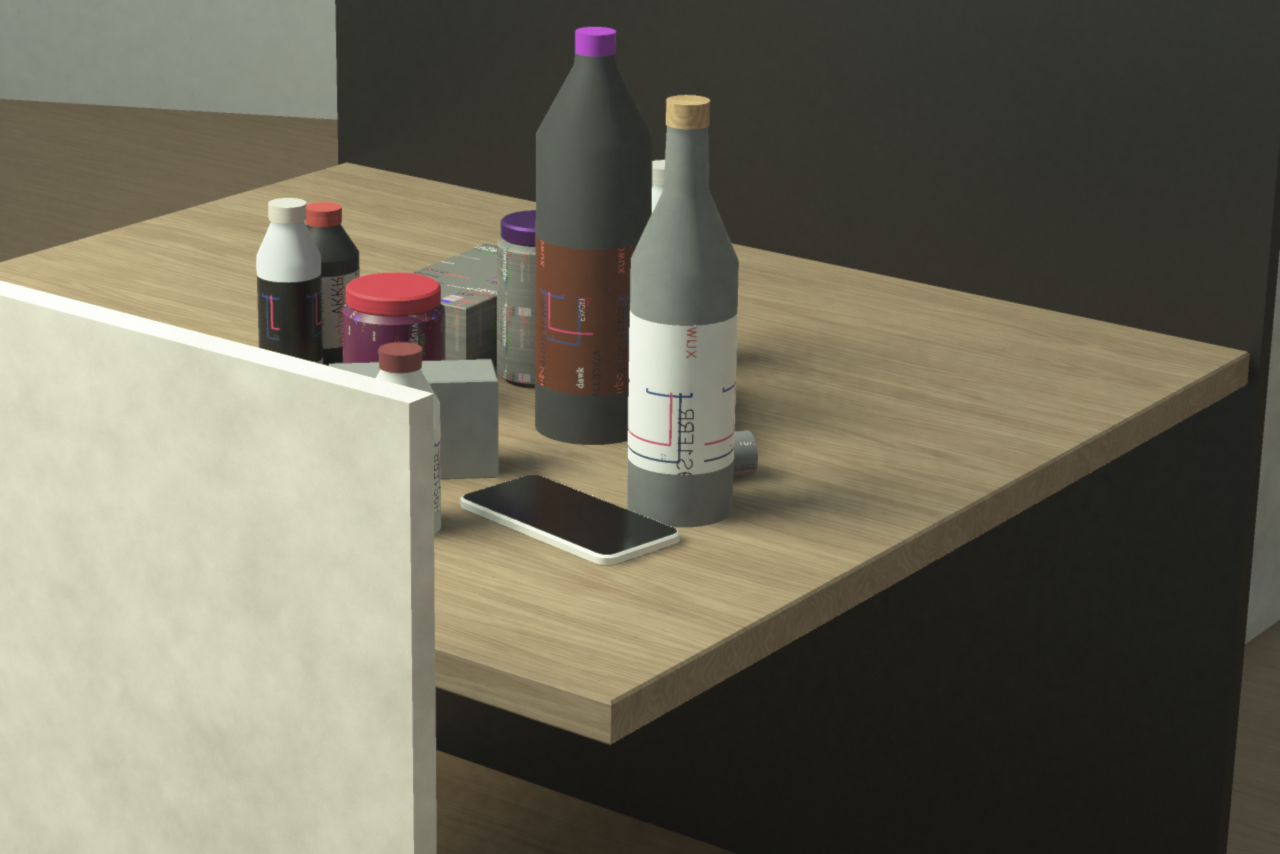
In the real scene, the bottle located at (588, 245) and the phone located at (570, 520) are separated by 0.24 meters, point to point.
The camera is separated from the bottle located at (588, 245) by 2.26 meters.
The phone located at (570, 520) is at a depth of 2.13 meters.
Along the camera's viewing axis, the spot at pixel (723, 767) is 3.02 meters out.
